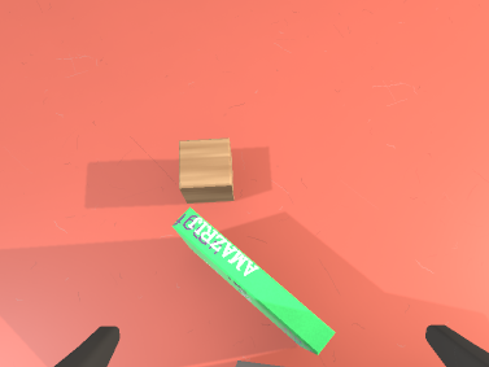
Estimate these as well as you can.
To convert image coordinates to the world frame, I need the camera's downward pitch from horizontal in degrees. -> 69°.
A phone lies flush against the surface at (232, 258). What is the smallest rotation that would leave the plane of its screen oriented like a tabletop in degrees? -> 1°.
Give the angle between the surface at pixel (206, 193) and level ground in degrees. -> 90°.
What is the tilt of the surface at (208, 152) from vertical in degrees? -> 90°.
